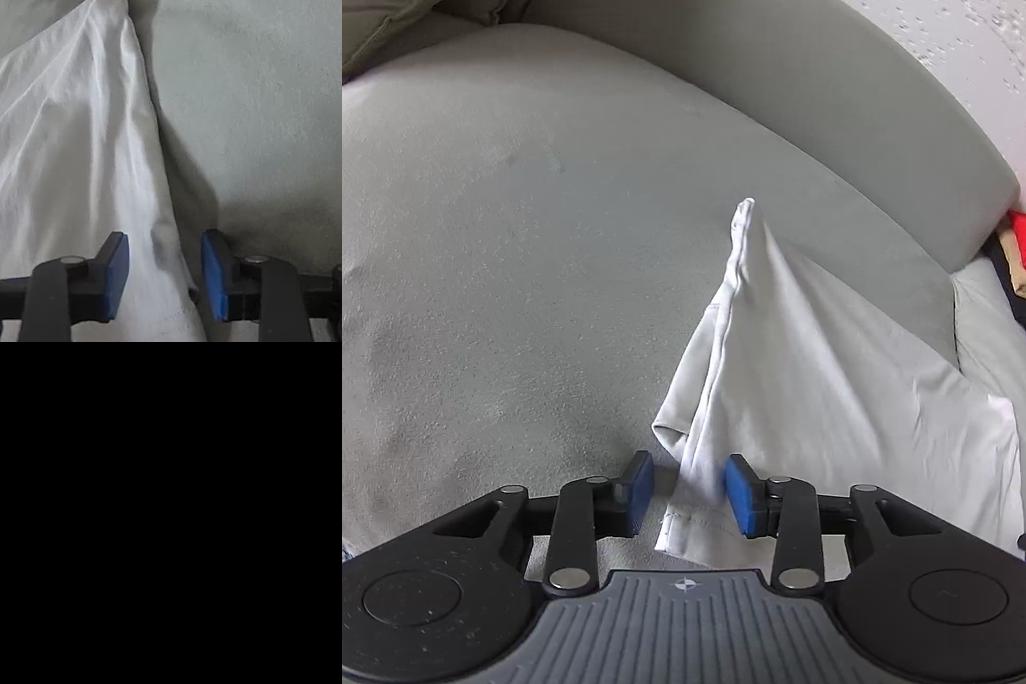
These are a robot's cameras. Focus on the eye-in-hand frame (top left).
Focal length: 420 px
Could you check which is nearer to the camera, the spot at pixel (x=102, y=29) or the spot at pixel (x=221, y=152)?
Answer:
The spot at pixel (x=221, y=152).
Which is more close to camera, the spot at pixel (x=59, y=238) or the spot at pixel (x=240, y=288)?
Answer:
The spot at pixel (x=240, y=288).
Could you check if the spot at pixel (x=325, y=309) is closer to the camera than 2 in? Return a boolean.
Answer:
False
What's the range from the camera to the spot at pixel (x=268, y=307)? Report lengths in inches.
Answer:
3.0 in.
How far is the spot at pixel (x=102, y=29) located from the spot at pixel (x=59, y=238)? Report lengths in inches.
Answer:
4.6 in.
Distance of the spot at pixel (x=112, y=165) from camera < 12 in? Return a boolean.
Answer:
True
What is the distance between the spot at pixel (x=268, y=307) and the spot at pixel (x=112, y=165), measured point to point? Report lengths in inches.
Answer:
5.2 in.
